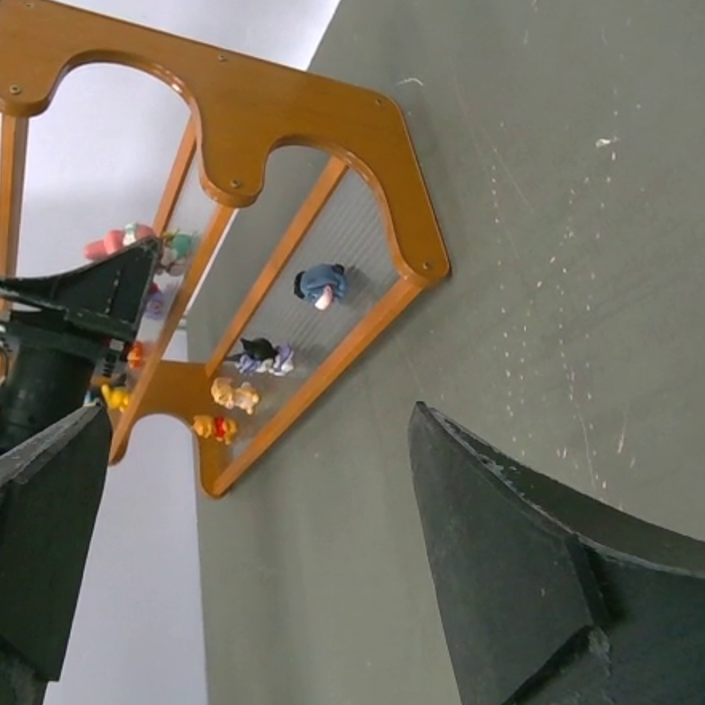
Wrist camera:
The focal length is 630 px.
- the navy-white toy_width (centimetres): 4.6
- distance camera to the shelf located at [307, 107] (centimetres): 46.2
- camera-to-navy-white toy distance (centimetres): 52.0
